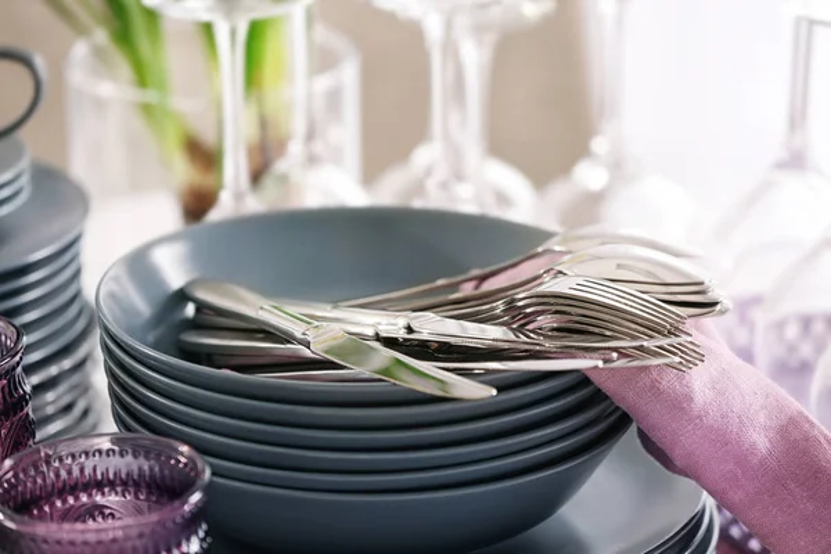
End to end, the gray ceramic bowl at (406,479) spans about 19.3 cm.
